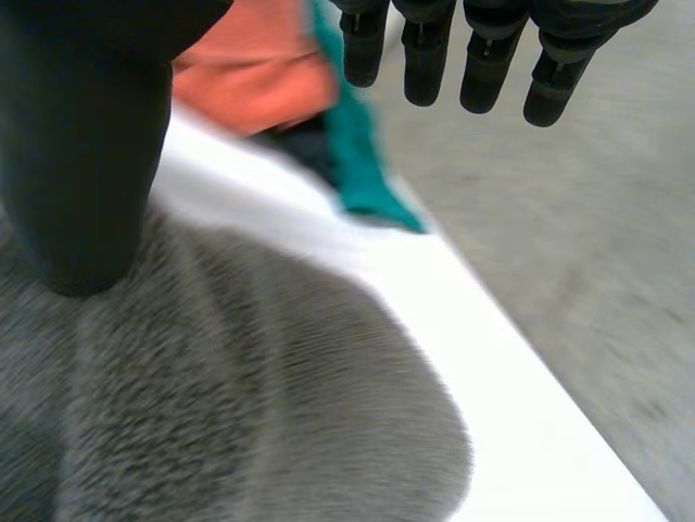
Input: Is it the spot at [457, 286] or the spot at [276, 22] that's closer to the camera?
Output: Between the spot at [457, 286] and the spot at [276, 22], the one closer to the camera is the spot at [276, 22].
Input: I'd like to know which is nearer the camera: the spot at [633, 400] or the spot at [506, 237].
Output: Of the spot at [633, 400] and the spot at [506, 237], the one in front from the camera's view is the spot at [633, 400].
Input: Measure how far the spot at [658, 73] and the spot at [633, 400] are from each other. Measure in millimetres.
Output: The real-world distance between the spot at [658, 73] and the spot at [633, 400] is approximately 437 mm.
Input: Let me know the depth of the spot at [658, 73]. Measure in millimetres.
Output: The camera sees the spot at [658, 73] at a depth of 571 mm.
Input: What's the range from the camera to the spot at [531, 433] (millimetres)?
Output: In camera coordinates, the spot at [531, 433] has a depth of 422 mm.
Input: How far from the camera would you say the spot at [472, 365] is (millimetres)?
Output: Seen from the camera, the spot at [472, 365] lies at a depth of 442 mm.
